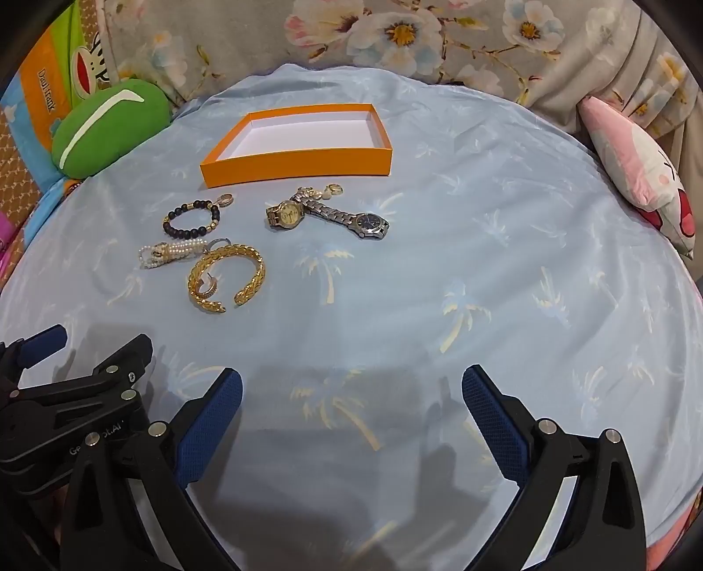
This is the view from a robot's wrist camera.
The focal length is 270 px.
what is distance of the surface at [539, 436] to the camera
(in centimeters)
5.9
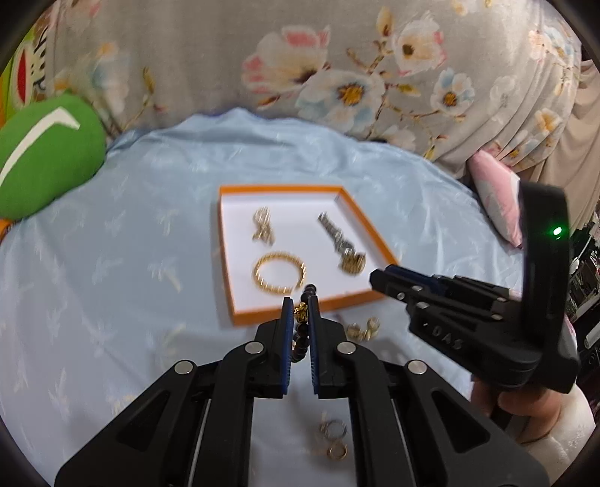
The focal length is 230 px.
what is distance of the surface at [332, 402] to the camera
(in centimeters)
17.2
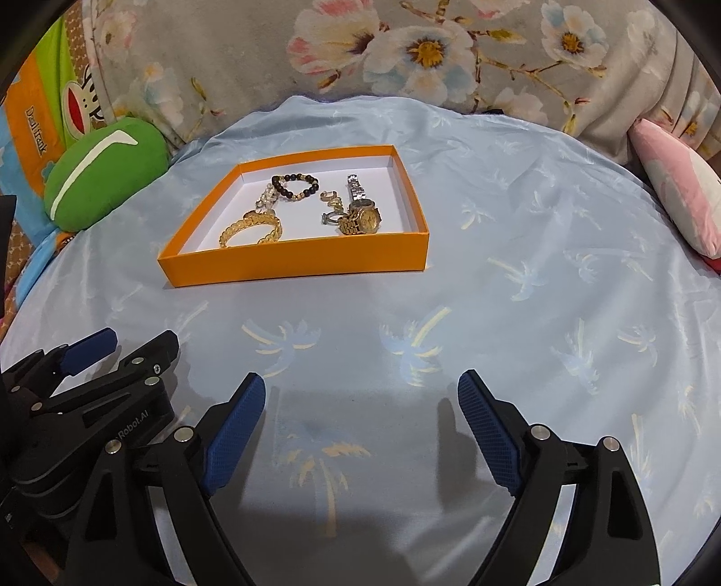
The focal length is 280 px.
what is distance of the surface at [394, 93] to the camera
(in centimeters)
43.4
